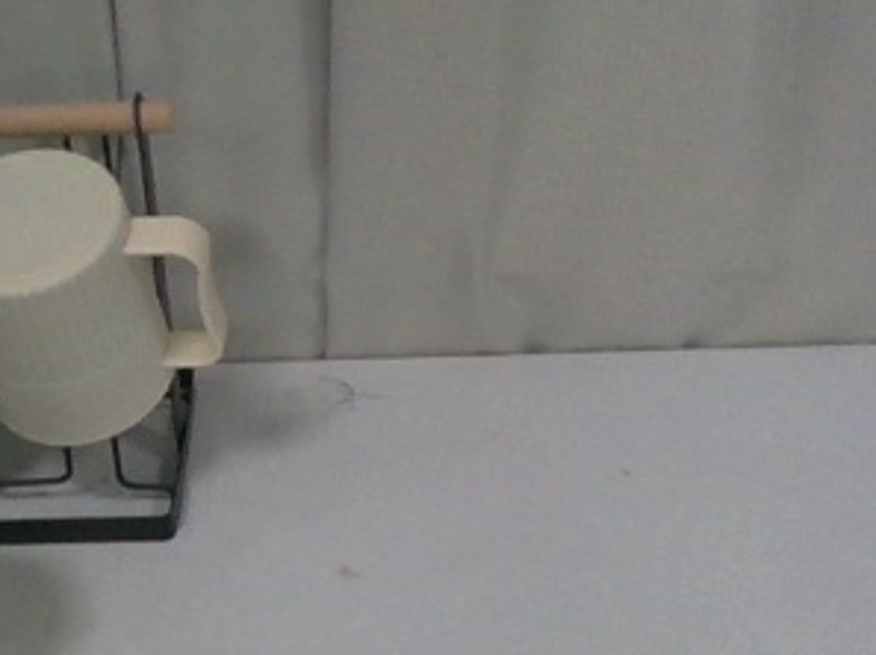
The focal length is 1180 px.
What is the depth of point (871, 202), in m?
0.574
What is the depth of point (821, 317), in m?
0.624
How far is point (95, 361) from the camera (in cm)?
44.9
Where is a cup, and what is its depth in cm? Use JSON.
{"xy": [39, 255], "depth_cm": 41.9}
